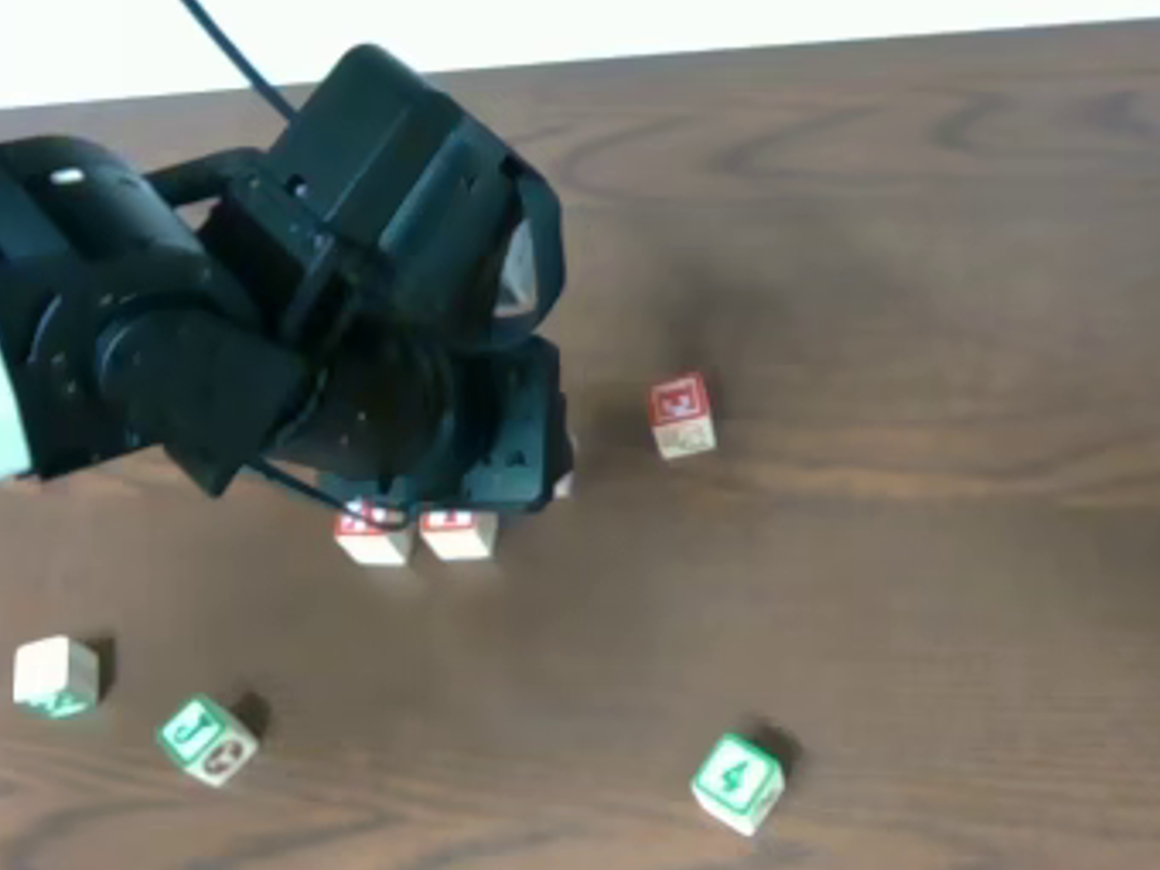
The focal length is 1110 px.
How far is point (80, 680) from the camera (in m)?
0.586
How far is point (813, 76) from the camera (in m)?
0.705
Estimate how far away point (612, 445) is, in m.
0.609
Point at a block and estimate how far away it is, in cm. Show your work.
Location: (209, 745)
Edge pixels: (178, 712), (236, 770)
Size in the image = √((236 − 178)² + (770 − 712)²) = 82 px
Physical size ≈ 4.0 cm
Distance = focal length × physical size / size in the image = 1110 × 4.0 / 82 = 54.1 cm
